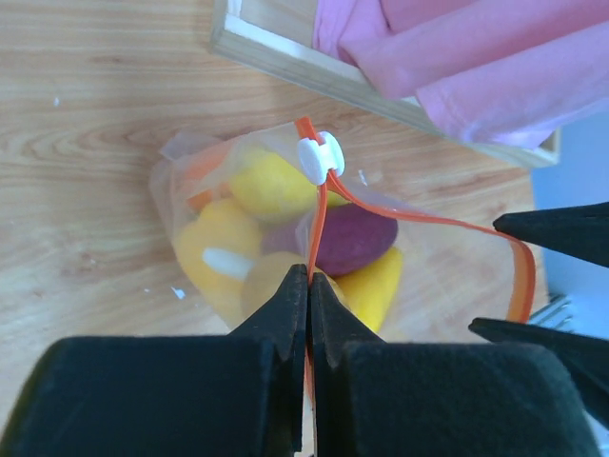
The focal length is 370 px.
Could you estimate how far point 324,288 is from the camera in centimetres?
11.9

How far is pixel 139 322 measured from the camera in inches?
12.97

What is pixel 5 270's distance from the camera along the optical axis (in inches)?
11.09

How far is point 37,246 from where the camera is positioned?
29.2 centimetres

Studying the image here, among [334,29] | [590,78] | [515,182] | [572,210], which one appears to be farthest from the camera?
[515,182]

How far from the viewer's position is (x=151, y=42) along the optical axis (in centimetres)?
33.6

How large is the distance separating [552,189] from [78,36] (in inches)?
29.32

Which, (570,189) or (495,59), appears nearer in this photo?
(495,59)

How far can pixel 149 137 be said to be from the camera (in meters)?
0.335

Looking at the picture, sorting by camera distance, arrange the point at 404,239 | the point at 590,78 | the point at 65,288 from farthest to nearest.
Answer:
the point at 404,239 → the point at 65,288 → the point at 590,78

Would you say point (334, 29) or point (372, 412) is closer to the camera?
point (372, 412)

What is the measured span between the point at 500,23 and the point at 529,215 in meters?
0.170

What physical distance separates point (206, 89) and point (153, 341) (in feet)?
1.217

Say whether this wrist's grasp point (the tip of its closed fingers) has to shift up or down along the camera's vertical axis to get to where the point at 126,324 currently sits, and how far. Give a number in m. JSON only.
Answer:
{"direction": "down", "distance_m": 0.062}

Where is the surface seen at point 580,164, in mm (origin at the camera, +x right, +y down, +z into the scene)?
(464, -116, 630)

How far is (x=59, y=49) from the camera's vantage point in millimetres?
300

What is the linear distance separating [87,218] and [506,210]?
60.1cm

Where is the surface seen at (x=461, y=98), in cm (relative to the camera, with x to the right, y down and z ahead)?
(10.7, -9.4, 26.1)

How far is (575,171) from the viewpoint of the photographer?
2.098ft

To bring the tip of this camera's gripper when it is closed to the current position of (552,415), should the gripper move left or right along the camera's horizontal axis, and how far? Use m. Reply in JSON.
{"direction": "right", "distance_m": 0.021}

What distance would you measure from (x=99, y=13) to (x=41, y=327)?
267 millimetres

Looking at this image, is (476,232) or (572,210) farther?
(476,232)

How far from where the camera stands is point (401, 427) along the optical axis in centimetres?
3.0

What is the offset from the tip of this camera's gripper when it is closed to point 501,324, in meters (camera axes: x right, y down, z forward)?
(0.084, 0.022, 0.011)

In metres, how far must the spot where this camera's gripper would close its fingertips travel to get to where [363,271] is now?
0.129

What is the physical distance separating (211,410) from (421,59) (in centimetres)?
35.4

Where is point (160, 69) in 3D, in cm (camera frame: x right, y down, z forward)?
(-13.8, -15.0, 34.0)
